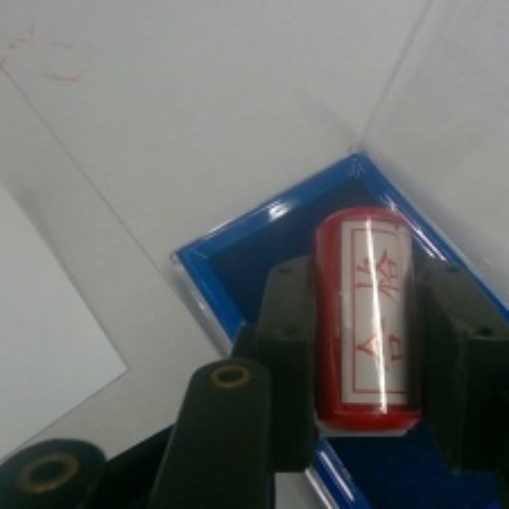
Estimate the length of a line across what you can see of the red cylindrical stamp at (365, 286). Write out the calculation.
Actual size ≈ 4.1 cm
Endpoints: (364, 209), (368, 430)
Size in the image = √((368 - 364)² + (430 - 209)²) = 221 px
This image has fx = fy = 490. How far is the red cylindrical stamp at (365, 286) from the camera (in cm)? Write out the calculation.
Distance from the camera = focal length · actual size / size in the image = 490 · 4.1 / 221 = 9.1 cm
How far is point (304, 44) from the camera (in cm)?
25.0
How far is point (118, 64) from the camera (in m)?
0.242
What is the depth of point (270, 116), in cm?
22.7
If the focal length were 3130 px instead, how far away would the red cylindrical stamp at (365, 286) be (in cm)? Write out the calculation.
Distance from the camera = focal length · actual size / size in the image = 3130 · 4.1 / 221 = 58.1 cm
